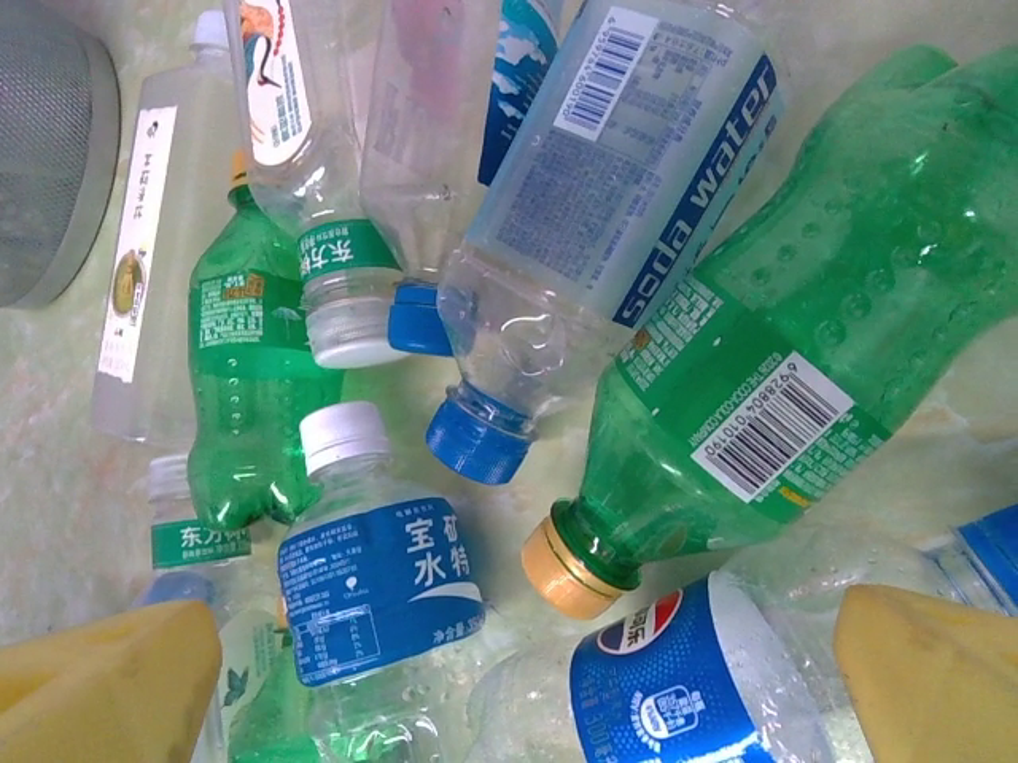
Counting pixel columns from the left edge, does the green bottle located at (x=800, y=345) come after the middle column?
Yes.
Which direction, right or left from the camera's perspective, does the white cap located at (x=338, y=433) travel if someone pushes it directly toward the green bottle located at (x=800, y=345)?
Right.
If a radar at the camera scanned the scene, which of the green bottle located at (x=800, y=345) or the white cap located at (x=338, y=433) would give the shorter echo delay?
The green bottle.
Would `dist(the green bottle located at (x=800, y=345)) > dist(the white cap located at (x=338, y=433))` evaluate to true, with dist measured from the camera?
No.
